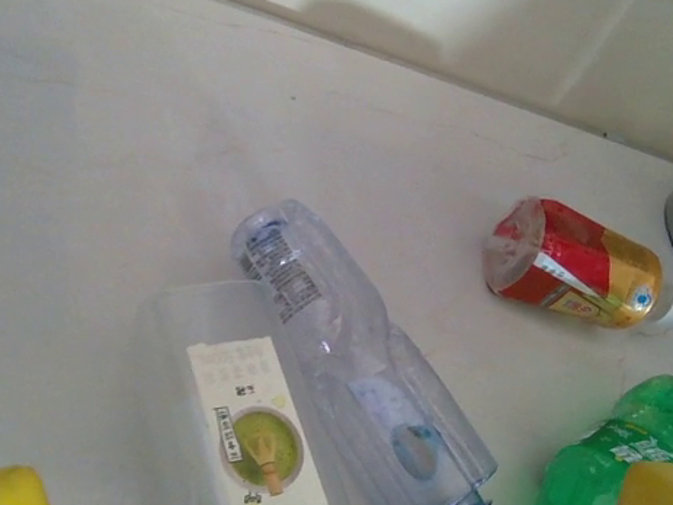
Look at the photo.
**If the green bottle at (662,421) were knocked straight sideways toward the farther of the photo's left and right edges, which edge would it head for, left or right?**
left

**Which word, right or left, makes 'the green bottle at (662,421) is not to the ___ of the gripper' true from the camera's view?**
left

